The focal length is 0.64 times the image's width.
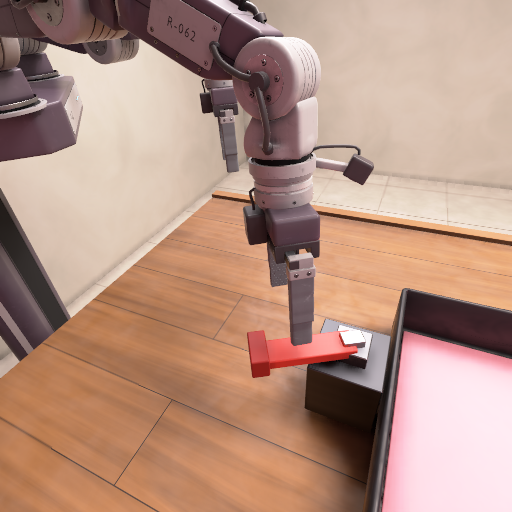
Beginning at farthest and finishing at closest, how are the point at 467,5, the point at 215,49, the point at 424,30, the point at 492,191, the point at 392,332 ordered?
1. the point at 492,191
2. the point at 424,30
3. the point at 467,5
4. the point at 392,332
5. the point at 215,49

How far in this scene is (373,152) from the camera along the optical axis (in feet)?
9.191

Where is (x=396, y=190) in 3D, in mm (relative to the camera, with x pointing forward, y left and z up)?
(2632, -1107, 516)

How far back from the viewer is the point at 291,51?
0.267 metres

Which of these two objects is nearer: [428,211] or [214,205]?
[214,205]

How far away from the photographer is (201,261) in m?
0.763

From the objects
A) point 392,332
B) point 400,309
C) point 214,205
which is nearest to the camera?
point 400,309

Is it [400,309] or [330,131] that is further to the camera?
[330,131]

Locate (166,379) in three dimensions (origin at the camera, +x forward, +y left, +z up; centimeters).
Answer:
(51.9, 13.9, -19.2)

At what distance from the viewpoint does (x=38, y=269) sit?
0.992 meters

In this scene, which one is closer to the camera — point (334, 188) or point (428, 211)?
point (428, 211)

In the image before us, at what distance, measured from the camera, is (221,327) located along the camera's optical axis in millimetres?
599

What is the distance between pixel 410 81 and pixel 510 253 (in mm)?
2185

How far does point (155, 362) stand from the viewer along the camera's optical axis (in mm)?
546

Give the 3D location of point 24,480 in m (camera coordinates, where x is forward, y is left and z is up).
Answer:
(0.414, 0.287, -0.278)

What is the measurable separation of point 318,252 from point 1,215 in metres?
0.871

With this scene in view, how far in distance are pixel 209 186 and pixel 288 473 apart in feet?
8.461

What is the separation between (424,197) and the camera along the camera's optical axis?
251.4 cm

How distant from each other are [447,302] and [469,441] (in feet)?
0.609

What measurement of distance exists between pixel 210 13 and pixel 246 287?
1.582 ft

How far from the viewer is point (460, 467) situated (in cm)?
38.9

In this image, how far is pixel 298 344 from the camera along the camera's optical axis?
385 millimetres

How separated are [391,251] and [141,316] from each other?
0.552 meters
